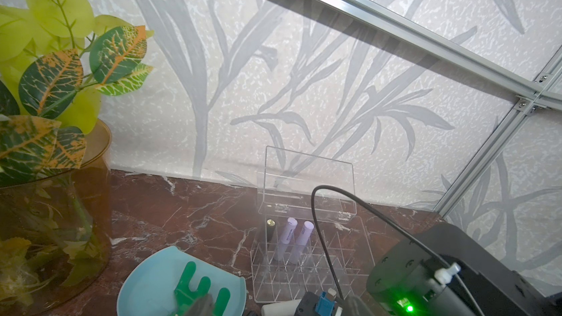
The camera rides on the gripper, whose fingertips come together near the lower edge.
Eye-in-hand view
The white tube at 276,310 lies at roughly 30.5 cm from the camera.
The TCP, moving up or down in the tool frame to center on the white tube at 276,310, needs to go 19.7 cm down.
